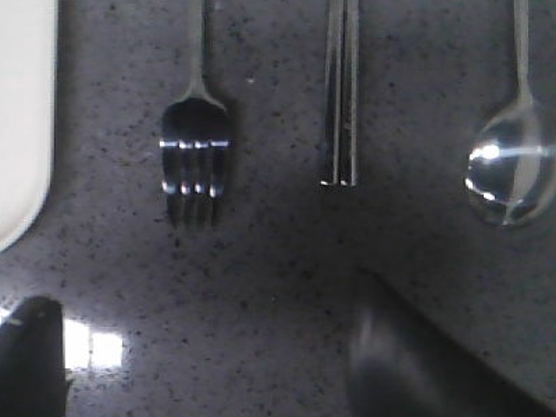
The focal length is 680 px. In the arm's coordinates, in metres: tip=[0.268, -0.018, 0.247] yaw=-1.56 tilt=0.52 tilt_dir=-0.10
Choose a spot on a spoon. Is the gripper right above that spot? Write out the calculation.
Spoon: pixel (517, 156)
Going straight down, the gripper lands at: (189, 300)
Gap right in the picture: about 0.123 m
Gap up in the picture: about 0.050 m
Picture right, in the arm's axes = (cos(yaw), sin(yaw)) = (cos(-1.56), sin(-1.56)) = (0.011, -1.000)
Picture up, in the arm's axes = (-sin(yaw), cos(yaw)) = (1.000, 0.011)
Move = gap right * picture right + gap up * picture up = 0.123 * (0.011, -1.000) + 0.050 * (1.000, 0.011) = (0.051, -0.122) m
Target = tip + move = (0.268, -0.018) + (0.051, -0.122) = (0.319, -0.140) m
Length of the move = sqrt(0.051^2 + (-0.122)^2) = 0.132 m
Lined up (within 0.02 m)? 0.132 >= 0.02, so no
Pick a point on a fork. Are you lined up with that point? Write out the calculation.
Fork: pixel (196, 128)
Going straight down, the gripper lands at: (189, 300)
Gap right in the picture: about 0.004 m
Gap up in the picture: about 0.061 m
Picture right, in the arm's axes = (cos(yaw), sin(yaw)) = (cos(-1.56), sin(-1.56)) = (0.011, -1.000)
Picture up, in the arm's axes = (-sin(yaw), cos(yaw)) = (1.000, 0.011)
Move = gap right * picture right + gap up * picture up = 0.004 * (0.011, -1.000) + 0.061 * (1.000, 0.011) = (0.061, -0.003) m
Target = tip + move = (0.268, -0.018) + (0.061, -0.003) = (0.329, -0.021) m
Length of the move = sqrt(0.061^2 + (-0.003)^2) = 0.061 m
Lined up (within 0.02 m)? 0.061 >= 0.02, so no
